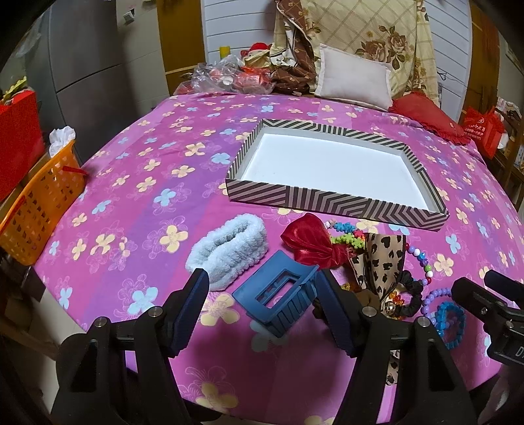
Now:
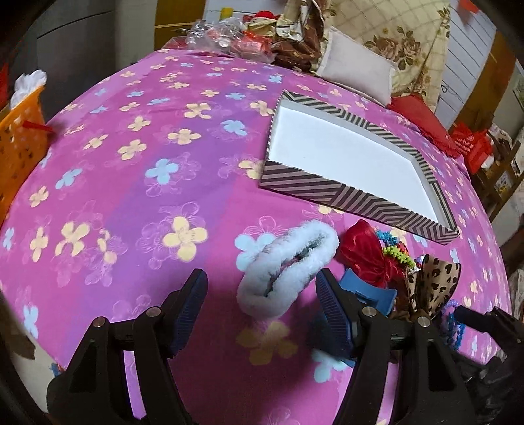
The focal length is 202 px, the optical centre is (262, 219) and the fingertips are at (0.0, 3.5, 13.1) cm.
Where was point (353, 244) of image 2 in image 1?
[294, 233]
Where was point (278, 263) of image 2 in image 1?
[212, 243]
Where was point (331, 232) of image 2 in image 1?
[255, 220]
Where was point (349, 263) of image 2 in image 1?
[293, 250]
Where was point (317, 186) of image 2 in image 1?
[268, 192]
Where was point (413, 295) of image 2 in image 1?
[361, 277]
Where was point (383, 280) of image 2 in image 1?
[328, 264]
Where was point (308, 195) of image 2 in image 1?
[266, 201]
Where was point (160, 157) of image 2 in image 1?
[165, 188]
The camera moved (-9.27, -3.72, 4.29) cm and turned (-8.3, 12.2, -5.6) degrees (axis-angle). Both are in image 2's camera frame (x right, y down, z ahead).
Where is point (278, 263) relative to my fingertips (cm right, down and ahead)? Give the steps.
Same point in image 1: (212, 243)
Lens distortion: small
Without the rotation = (212, 243) rotated by (8.3, -12.2, 5.6) degrees = (163, 207)
Disparity in x = 163 - 278 = -115 px
Pixels from centre = 163 - 262 = -99 px
Depth = (focal length × move right - pixels from centre × move ahead) / disparity = (202 × (-9.27) - (-99) × 4.29) / (-115) = (-1872.54 - (-424.71)) / (-115) = -1447.83 / (-115) = 12.6 cm
Right of the camera = (x - centre x) × depth / focal length = (278 - 262) × 12.6 / 202 = 1.0 cm
Down from the camera = (y - centre y) × depth / focal length = (263 - 219) × 12.6 / 202 = 2.7 cm
Offset = (right, down, depth) - fingertips = (1.0, 2.7, 12.6) - (0.0, 3.5, 13.1) = (1.0, -0.8, -0.5) cm
If I closed now, would that point be between the fingertips? yes
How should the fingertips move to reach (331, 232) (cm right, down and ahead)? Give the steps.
Same point in image 1: (255, 220)
Lens distortion: small
Without the rotation = (255, 220) rotated by (8.3, -12.2, 5.6) degrees = (212, 187)
Disparity in x = 212 - 331 = -119 px
Pixels from centre = 212 - 262 = -50 px
Depth = (focal length × move right - pixels from centre × move ahead) / disparity = (202 × (-9.27) - (-50) × 4.29) / (-119) = (-1872.54 - (-214.5)) / (-119) = -1658.04 / (-119) = 13.9 cm
Right of the camera ≈ 5.0 cm
Down from the camera ≈ 0.9 cm
Offset = (right, down, depth) - fingertips = (5.0, 0.9, 13.9) - (0.0, 3.5, 13.1) = (5.0, -2.6, 0.8) cm
If I closed now, would that point be between the fingertips? no
